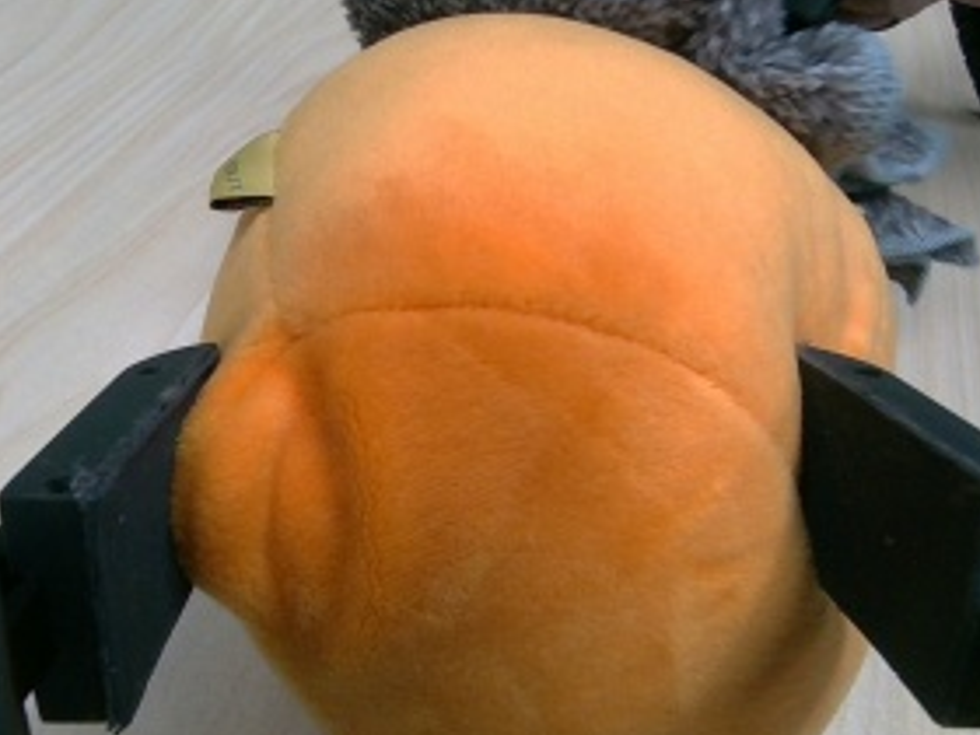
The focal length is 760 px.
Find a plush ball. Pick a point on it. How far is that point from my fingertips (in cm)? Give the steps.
Where the fingertips would meet: pixel (491, 390), depth ≈ 11.4 cm
Plush ball: pixel (544, 264), depth ≈ 7.1 cm
Ahead = object depth − fingertip depth = 7.1 − 11.4 = -4.3 cm
Right of the fingertips ≈ 0.1 cm
Down from the fingertips ≈ -1.5 cm
Total distance = √(ahead² + right² + down²) = √((-4.3)² + 0.1² + (-1.5)²) = 4.6 cm
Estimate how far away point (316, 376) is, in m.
0.074
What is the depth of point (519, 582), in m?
0.068
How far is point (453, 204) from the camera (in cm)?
7.4
